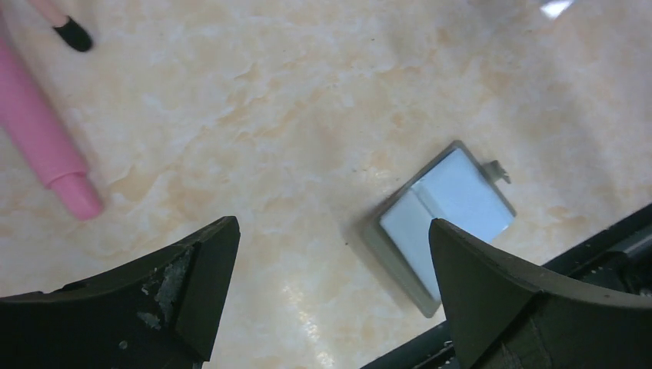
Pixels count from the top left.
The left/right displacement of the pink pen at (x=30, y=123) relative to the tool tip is 23.8 cm to the left.
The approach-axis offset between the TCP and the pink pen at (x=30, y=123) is 12.2 cm.
